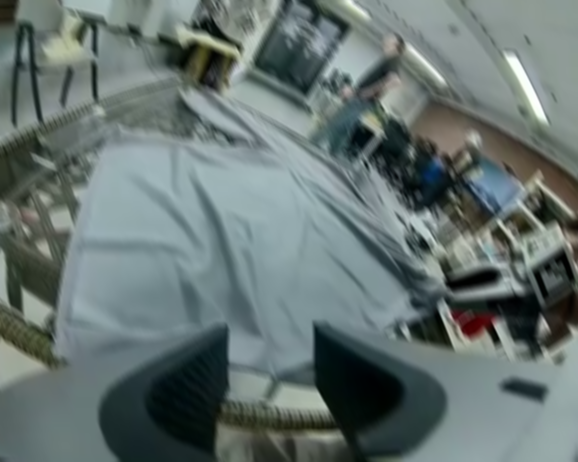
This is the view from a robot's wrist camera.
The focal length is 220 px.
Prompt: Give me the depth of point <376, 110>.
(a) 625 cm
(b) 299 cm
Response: b

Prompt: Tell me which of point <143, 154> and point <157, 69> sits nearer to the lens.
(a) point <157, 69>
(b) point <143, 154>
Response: b

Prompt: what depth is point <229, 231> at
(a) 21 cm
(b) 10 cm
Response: a

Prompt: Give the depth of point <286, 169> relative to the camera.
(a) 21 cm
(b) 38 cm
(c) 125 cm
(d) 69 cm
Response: b

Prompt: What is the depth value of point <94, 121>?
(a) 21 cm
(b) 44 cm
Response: a

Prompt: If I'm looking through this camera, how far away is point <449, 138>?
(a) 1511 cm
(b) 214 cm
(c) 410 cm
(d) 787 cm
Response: c

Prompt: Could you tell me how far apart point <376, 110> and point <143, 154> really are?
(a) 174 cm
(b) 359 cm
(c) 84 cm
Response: b

